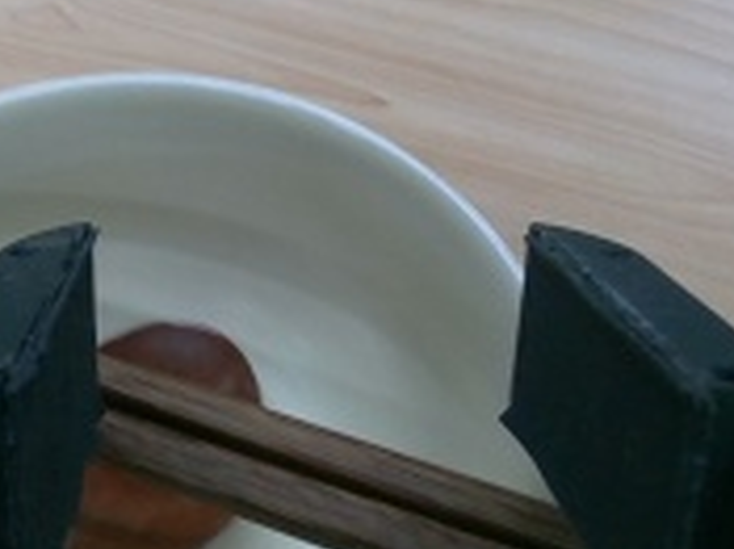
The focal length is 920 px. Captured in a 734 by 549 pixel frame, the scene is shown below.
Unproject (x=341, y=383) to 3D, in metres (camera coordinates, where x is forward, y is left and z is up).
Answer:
(0.174, 0.005, -0.020)

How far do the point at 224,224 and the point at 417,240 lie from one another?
39 mm

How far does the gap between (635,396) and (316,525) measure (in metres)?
0.03

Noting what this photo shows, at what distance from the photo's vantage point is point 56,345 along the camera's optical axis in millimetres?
79

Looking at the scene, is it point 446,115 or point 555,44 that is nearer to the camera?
point 446,115

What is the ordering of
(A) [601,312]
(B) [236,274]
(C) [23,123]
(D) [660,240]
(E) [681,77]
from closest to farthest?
(A) [601,312] < (C) [23,123] < (B) [236,274] < (D) [660,240] < (E) [681,77]

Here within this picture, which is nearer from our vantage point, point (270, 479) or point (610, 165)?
point (270, 479)

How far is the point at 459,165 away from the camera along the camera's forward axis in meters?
0.24

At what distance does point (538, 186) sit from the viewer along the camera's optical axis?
0.793ft

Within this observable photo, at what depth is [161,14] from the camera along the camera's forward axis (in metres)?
0.26

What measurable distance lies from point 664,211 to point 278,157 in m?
0.12

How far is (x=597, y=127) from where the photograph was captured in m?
0.26

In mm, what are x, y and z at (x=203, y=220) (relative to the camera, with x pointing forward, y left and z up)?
(168, 31, 10)

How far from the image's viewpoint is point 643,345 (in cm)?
8.1

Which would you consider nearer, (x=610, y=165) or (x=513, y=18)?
(x=610, y=165)

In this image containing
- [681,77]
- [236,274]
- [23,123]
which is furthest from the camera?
[681,77]

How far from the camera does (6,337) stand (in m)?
0.07

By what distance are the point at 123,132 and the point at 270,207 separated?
29mm

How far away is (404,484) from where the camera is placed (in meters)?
0.09

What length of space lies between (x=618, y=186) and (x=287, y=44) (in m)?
0.10

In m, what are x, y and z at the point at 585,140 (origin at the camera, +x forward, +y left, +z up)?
(0.253, -0.057, 0.036)

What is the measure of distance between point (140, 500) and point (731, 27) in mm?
232

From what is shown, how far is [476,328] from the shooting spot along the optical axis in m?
0.14
